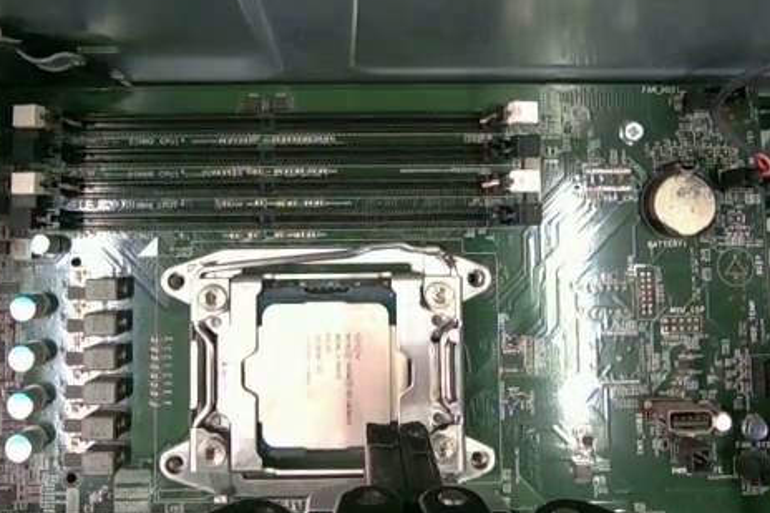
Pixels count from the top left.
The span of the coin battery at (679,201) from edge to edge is 0.9 in.
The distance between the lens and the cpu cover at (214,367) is 7.9 in.
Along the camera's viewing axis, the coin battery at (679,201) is 8.1 in out.
